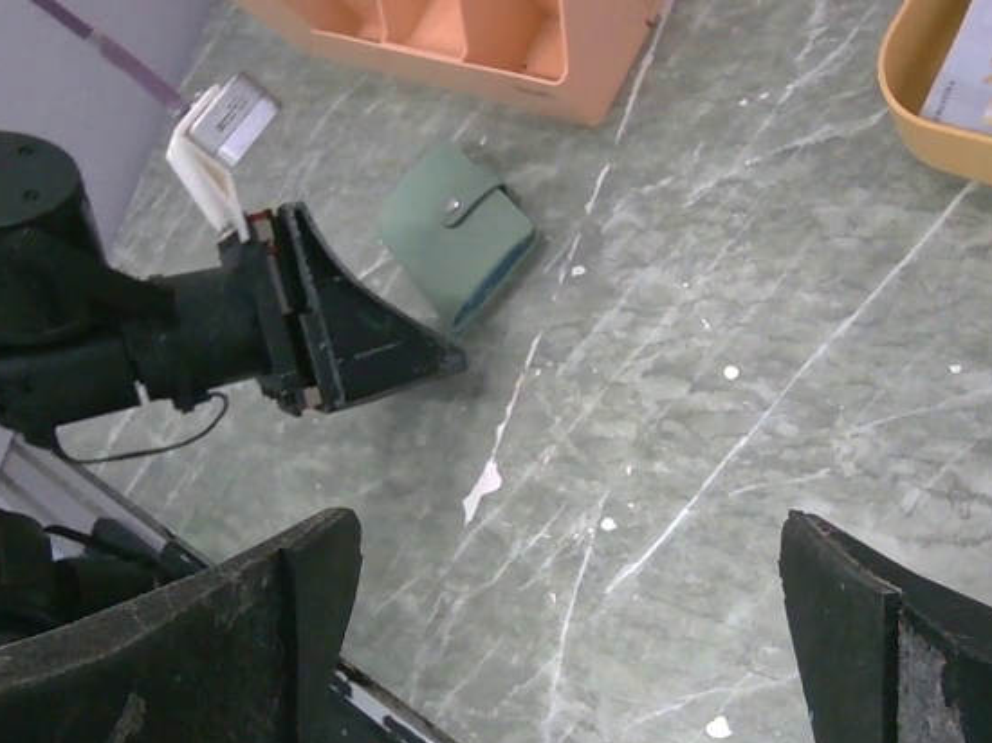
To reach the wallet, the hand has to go left.
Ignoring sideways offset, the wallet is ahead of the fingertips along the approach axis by 31.4 cm.
